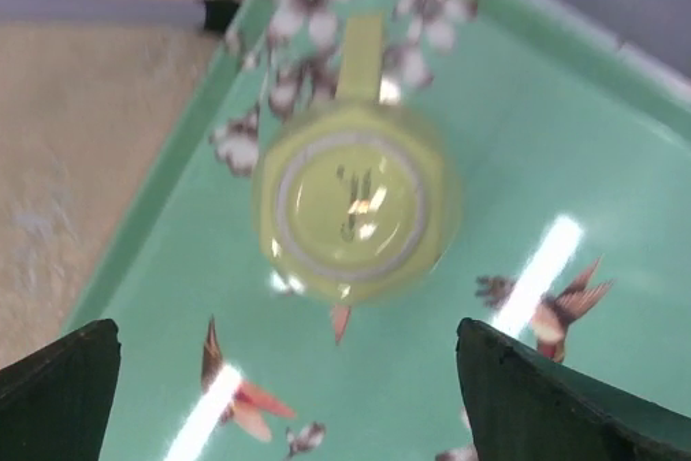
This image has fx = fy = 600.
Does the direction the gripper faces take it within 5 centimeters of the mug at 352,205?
yes

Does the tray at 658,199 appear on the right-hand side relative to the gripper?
yes

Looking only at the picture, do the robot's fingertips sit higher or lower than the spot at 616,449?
higher

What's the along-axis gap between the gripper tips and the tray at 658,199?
12.8 centimeters

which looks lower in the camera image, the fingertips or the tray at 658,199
the fingertips

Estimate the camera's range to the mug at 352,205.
18.3 centimeters

